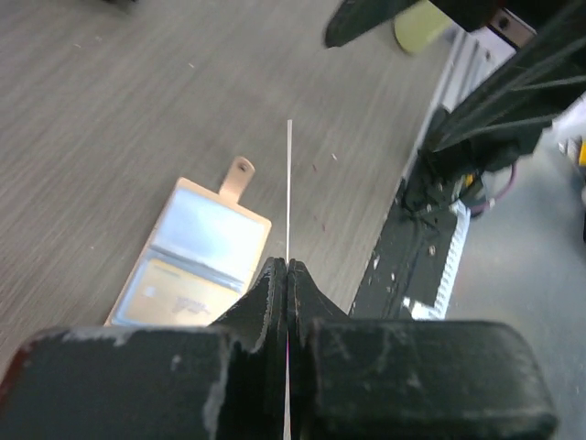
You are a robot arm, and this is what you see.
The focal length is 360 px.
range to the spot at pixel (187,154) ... 14.3 in
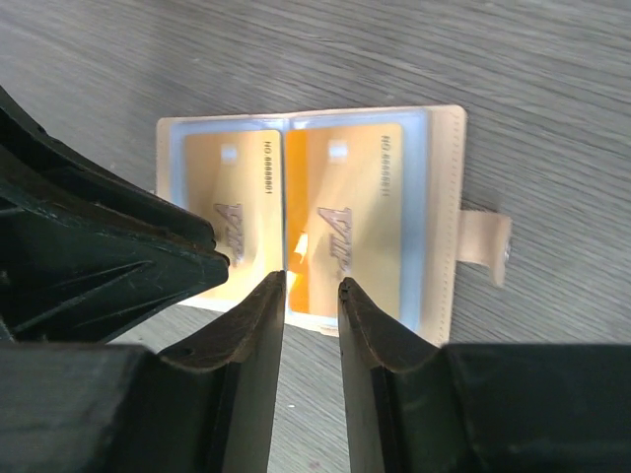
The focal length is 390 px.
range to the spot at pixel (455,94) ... 6.1 in
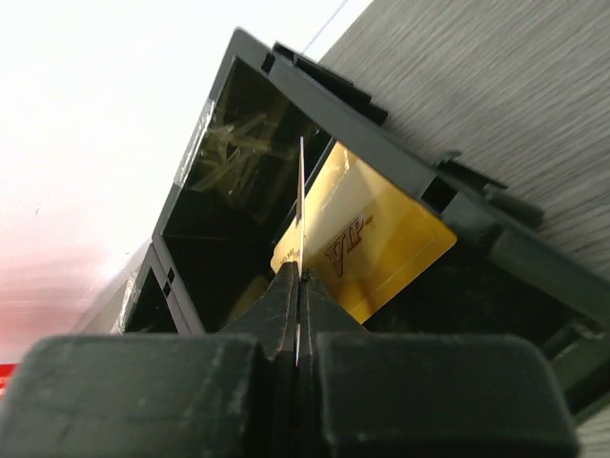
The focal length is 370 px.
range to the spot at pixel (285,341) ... 3.0 in
